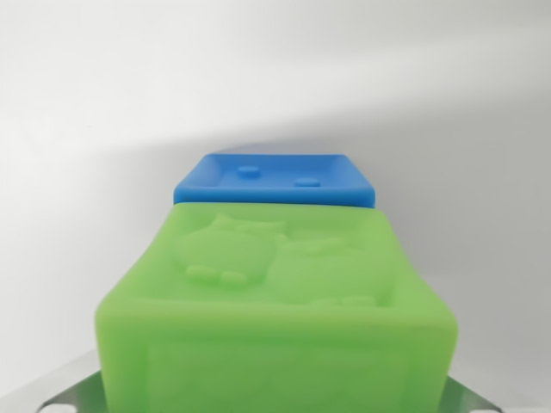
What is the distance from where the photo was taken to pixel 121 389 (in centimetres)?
7.5

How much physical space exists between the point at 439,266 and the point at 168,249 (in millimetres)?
120

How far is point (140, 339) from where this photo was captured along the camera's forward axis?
2.77 inches

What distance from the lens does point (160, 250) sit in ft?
0.281

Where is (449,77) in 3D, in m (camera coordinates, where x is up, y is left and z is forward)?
(0.045, -0.057, 0.150)

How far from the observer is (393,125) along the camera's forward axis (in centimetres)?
15.5

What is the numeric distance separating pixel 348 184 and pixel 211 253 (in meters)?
0.048

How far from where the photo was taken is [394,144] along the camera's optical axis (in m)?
0.157

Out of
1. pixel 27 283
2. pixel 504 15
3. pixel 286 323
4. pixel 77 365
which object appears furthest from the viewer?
pixel 27 283

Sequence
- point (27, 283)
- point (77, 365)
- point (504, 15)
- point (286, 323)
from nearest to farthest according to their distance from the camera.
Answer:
point (286, 323) → point (77, 365) → point (504, 15) → point (27, 283)

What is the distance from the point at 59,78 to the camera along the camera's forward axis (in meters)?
0.150

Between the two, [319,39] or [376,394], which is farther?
[319,39]

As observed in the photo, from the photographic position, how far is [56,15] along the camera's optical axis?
0.474ft

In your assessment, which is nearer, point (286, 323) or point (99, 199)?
point (286, 323)

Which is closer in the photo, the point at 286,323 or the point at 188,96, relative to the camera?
the point at 286,323

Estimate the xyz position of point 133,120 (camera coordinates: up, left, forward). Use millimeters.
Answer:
(31, 52, 154)

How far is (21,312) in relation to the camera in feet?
0.580

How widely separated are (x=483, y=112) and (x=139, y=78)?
12.0 centimetres

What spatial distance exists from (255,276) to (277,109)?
0.086 meters

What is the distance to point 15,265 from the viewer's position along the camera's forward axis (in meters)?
0.171

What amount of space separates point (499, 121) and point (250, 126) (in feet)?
0.289

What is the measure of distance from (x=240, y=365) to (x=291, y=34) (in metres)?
0.112

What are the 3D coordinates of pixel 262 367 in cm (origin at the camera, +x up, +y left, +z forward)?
(-2.7, 0.3, 7.3)
